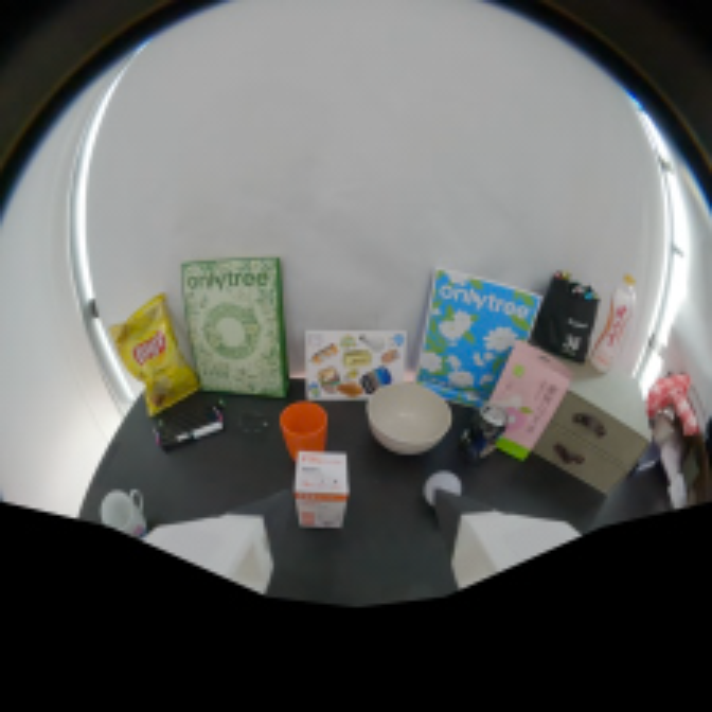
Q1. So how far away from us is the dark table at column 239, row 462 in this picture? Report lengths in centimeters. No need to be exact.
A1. 43 cm

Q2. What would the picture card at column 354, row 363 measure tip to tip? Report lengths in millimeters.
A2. 209 mm

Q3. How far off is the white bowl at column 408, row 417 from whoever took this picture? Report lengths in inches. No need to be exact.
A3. 21 in

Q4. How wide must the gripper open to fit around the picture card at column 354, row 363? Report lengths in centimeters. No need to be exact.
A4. 14 cm

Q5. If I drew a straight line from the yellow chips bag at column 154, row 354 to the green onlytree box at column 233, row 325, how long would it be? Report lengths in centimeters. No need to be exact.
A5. 20 cm

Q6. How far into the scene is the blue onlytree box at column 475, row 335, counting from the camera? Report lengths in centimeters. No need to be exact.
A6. 50 cm

